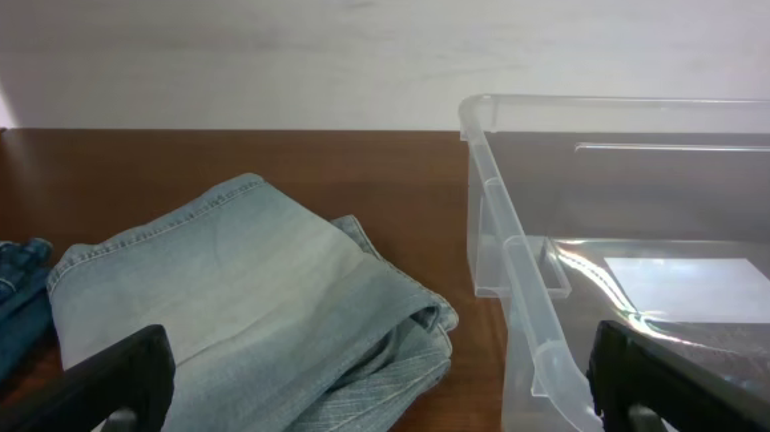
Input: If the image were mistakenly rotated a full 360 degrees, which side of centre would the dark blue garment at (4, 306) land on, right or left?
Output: left
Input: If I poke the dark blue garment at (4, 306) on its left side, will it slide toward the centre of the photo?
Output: yes
